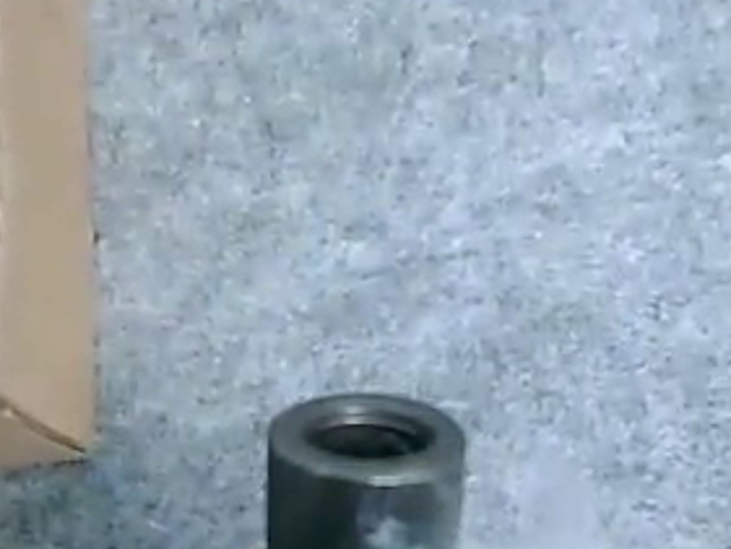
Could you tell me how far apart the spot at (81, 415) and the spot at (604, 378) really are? Around 3.4 in.
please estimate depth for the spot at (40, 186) It's roughly 7.0 in from the lens.
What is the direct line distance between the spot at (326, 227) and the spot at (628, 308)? About 2.1 in, straight-line.
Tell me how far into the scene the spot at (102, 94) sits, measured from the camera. That's 8.6 in.
